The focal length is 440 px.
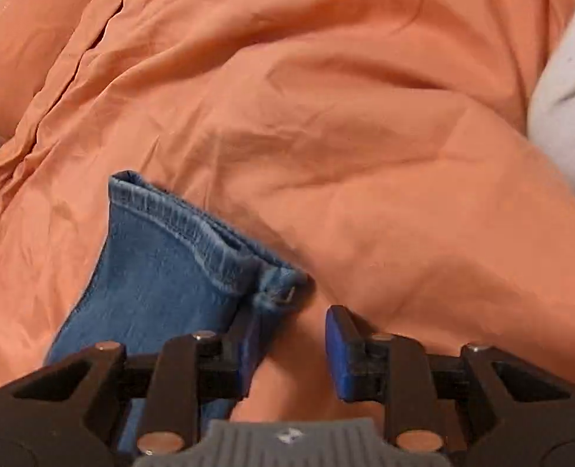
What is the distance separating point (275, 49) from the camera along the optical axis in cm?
19.8

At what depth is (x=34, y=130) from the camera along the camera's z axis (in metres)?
0.725

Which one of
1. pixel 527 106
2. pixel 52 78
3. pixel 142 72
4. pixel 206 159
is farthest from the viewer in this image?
pixel 52 78

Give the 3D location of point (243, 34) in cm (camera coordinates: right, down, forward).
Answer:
(-2.7, -11.9, 24.5)

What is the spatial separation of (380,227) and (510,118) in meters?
0.071

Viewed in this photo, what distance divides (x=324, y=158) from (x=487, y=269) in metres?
0.079

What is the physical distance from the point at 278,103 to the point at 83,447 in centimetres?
15.7

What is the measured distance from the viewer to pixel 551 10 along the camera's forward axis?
0.152 m

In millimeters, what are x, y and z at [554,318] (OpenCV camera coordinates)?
(71, 24, 101)

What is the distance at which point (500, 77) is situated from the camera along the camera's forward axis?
0.153m

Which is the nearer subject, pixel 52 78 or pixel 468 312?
pixel 468 312

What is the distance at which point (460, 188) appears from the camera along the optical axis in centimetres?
13.3

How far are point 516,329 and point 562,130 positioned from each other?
7.5 centimetres

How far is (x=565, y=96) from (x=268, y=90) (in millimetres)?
123

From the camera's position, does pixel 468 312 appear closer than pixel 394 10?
Yes

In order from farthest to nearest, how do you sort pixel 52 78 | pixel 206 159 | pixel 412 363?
pixel 52 78
pixel 206 159
pixel 412 363

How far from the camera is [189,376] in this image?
3.08 inches

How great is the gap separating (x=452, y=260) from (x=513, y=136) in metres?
0.046

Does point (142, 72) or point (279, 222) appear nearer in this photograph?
point (279, 222)

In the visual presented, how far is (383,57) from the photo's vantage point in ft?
0.568

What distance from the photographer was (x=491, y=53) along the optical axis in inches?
6.06

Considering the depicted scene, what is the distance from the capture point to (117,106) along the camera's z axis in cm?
39.4

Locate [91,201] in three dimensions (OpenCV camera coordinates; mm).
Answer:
(-174, -27, 362)
